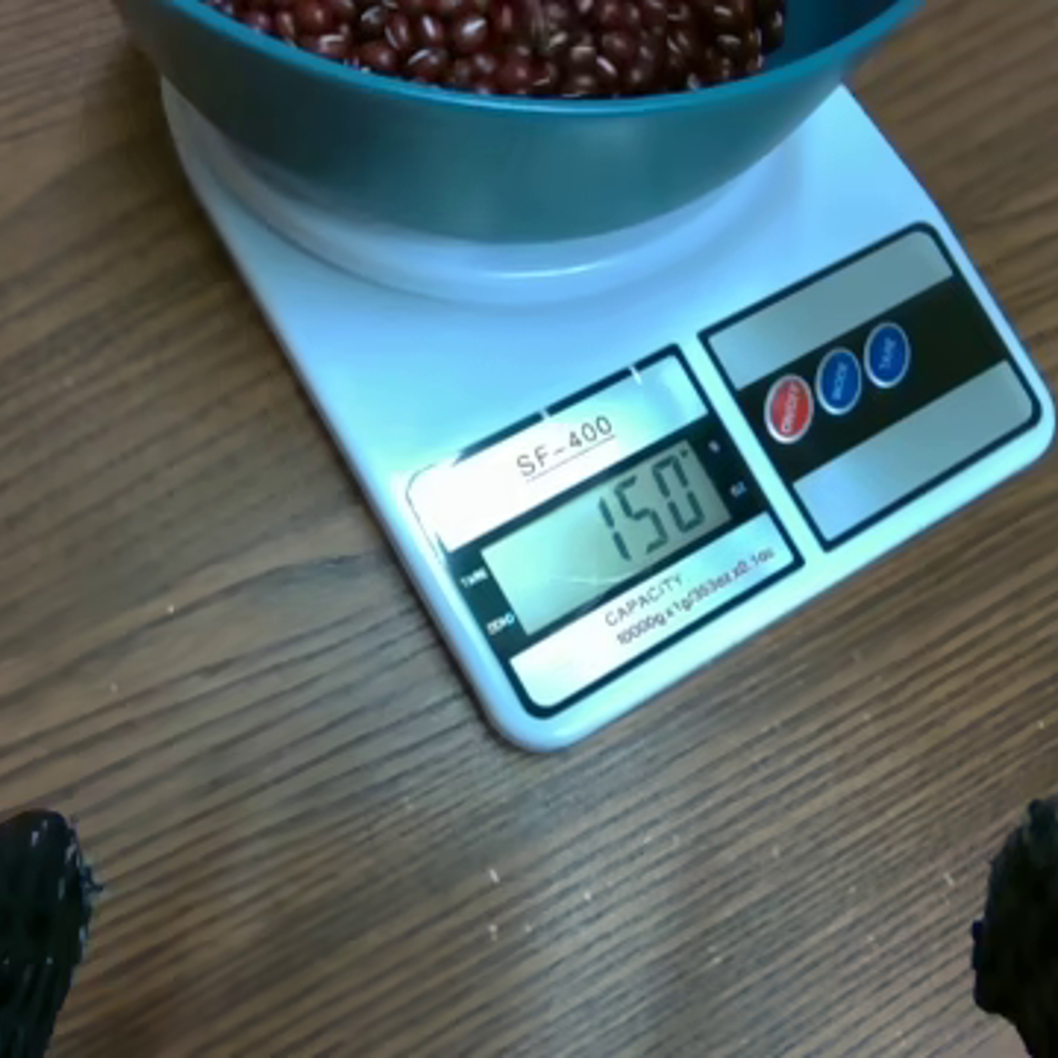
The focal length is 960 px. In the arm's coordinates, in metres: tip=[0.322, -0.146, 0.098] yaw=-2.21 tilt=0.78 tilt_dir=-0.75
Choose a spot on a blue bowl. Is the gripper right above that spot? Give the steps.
Blue bowl: at (454, 163)
Spot straight below the gripper: (490, 857)
Error right in the picture ≈ -0.013 m
Error up in the picture ≈ 0.098 m
Picture right, in the arm's axes = (cos(yaw), sin(yaw)) = (cos(-2.21), sin(-2.21)) = (-0.597, -0.803)
Picture up, in the arm's axes = (-sin(yaw), cos(yaw)) = (0.803, -0.597)
Move = error right × picture right + error up × picture up = -0.013 × (-0.597, -0.803) + 0.098 × (0.803, -0.597) = (0.086, -0.048) m
Goal = tip + move = (0.322, -0.146) + (0.086, -0.048) = (0.408, -0.194) m
Distance to move = √(0.086² + (-0.048)²) = 0.098 m
Lined up (within 0.02 m)? 0.098 ≥ 0.02, so no
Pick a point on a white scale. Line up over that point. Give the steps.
White scale: at (656, 412)
Spot straight below the gripper: (490, 857)
Error right in the picture ≈ 0.031 m
Error up in the picture ≈ 0.092 m
Picture right, in the arm's axes = (cos(yaw), sin(yaw)) = (cos(-2.21), sin(-2.21)) = (-0.597, -0.803)
Picture up, in the arm's axes = (-sin(yaw), cos(yaw)) = (0.803, -0.597)
Move = error right × picture right + error up × picture up = 0.031 × (-0.597, -0.803) + 0.092 × (0.803, -0.597) = (0.055, -0.080) m
Goal = tip + move = (0.322, -0.146) + (0.055, -0.080) = (0.377, -0.226) m
Distance to move = √(0.055² + (-0.080)²) = 0.097 m
Lined up to begin with (within 0.02 m)? 0.097 ≥ 0.02, so no
